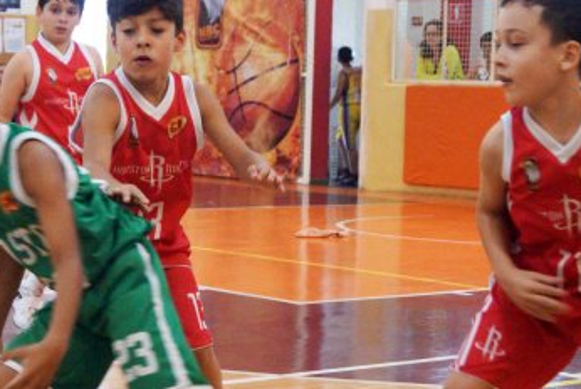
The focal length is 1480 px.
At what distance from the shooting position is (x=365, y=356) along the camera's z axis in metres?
6.86

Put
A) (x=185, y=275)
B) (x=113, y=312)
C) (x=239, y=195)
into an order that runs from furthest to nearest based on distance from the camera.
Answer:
1. (x=239, y=195)
2. (x=185, y=275)
3. (x=113, y=312)

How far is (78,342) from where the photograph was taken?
3731 millimetres

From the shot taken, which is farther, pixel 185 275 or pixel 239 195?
pixel 239 195

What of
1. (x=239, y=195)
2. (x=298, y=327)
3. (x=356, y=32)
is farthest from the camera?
(x=356, y=32)

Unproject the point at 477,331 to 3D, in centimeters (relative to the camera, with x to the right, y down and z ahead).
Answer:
(49, 36, 390)

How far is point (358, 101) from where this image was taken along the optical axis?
19.0 metres

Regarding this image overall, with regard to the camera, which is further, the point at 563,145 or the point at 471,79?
the point at 471,79

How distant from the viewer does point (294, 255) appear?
1087 centimetres

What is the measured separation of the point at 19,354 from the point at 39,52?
348 cm

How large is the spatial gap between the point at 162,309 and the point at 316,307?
482cm

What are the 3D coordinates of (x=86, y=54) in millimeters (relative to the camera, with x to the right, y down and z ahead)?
(-943, -649, 6825)

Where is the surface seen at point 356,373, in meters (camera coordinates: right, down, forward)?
(0.29, 0.78, 6.45)

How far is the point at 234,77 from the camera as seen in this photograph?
1978 centimetres

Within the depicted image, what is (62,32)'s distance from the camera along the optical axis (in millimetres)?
6561

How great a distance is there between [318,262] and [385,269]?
51 centimetres

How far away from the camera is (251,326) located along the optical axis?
25.0 feet

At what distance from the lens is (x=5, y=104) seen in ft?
21.0

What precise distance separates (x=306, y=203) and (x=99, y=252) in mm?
12256

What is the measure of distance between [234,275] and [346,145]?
975cm

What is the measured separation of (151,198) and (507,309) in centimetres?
123

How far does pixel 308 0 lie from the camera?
18.7 m

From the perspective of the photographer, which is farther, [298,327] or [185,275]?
[298,327]
